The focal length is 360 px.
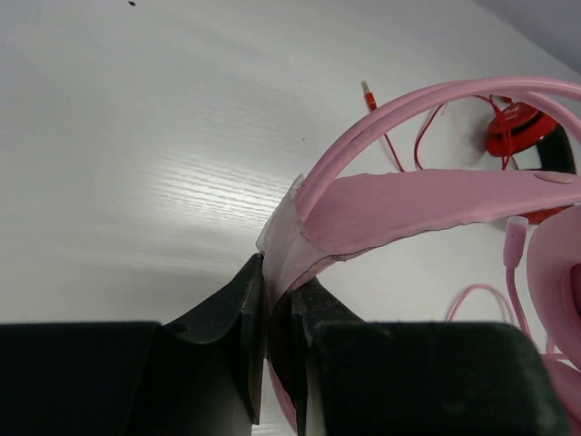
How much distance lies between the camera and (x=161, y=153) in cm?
27.3

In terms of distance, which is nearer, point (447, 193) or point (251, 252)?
point (447, 193)

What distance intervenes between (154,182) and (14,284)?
0.360 feet

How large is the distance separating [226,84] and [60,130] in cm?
13.3

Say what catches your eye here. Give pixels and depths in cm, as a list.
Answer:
- headphones (427, 204): 12.3 cm
- white table (136, 135): 26.5 cm

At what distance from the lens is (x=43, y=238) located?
23.0 cm

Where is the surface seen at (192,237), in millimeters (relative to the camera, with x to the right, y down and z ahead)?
(-78, 11, 278)

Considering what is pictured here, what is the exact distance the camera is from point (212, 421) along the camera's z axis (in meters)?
0.06

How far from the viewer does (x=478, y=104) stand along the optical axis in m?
0.48

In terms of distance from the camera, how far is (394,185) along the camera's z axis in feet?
0.43

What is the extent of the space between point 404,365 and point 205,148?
281 mm

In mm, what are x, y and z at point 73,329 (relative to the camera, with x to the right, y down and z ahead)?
(-21, 10, 34)

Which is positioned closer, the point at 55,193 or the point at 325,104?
the point at 55,193

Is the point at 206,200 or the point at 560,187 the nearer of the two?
the point at 560,187

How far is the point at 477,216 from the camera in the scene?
118mm

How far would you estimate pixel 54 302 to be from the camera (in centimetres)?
23.0

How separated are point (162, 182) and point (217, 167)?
4.6 cm

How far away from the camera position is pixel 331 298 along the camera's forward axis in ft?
0.31
